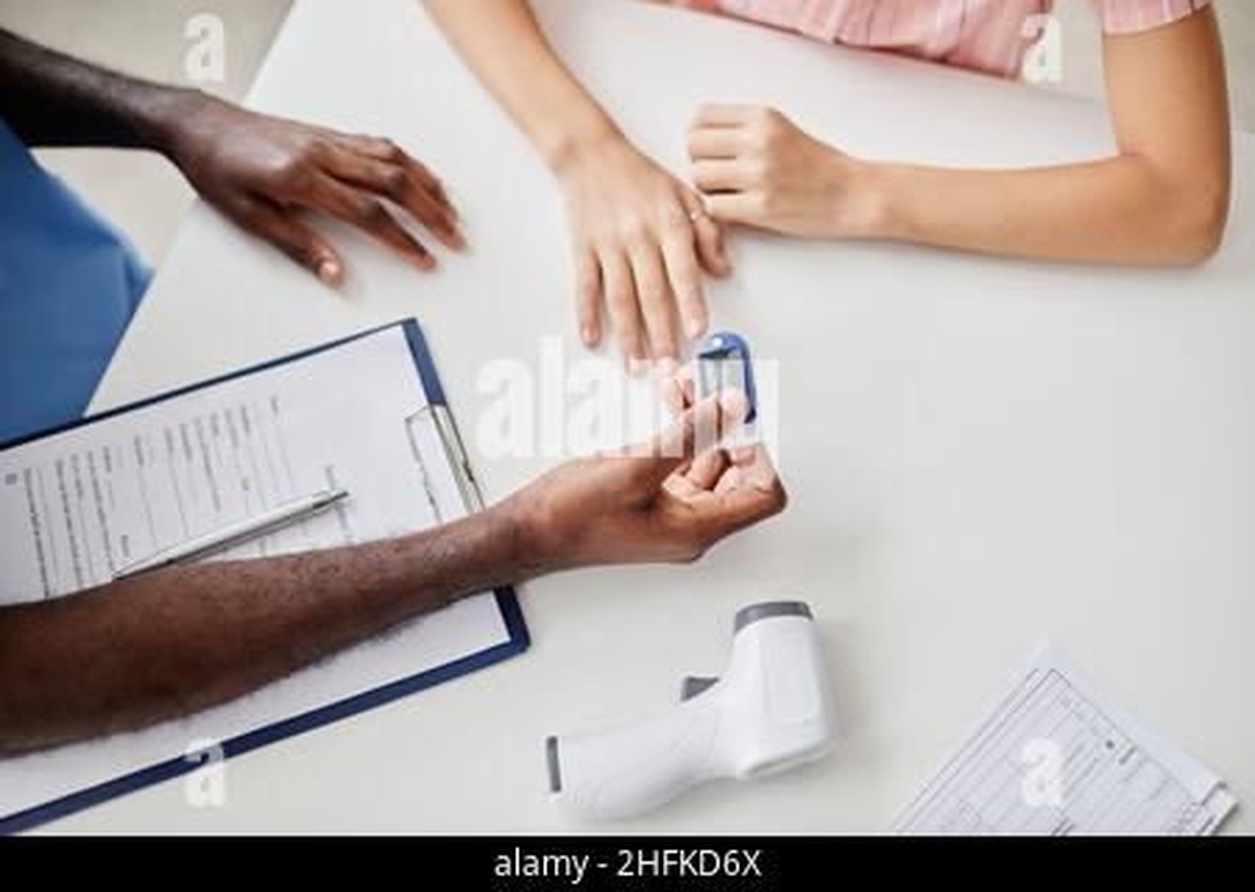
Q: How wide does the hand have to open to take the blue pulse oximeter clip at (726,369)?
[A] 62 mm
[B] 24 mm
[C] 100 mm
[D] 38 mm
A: [D] 38 mm
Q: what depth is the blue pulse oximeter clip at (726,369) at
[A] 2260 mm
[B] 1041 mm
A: [B] 1041 mm
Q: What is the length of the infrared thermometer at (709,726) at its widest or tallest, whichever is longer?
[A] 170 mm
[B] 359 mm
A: [A] 170 mm
